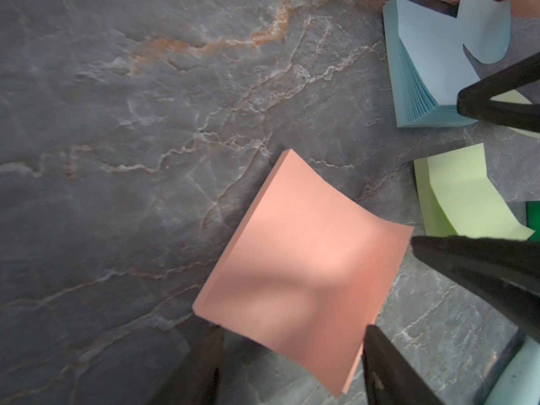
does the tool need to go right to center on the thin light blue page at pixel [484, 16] yes
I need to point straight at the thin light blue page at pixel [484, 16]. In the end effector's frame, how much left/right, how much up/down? right by 0.181 metres / up by 0.137 metres
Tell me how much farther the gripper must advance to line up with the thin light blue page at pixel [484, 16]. about 0.205 metres
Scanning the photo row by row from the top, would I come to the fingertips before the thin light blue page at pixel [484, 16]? no
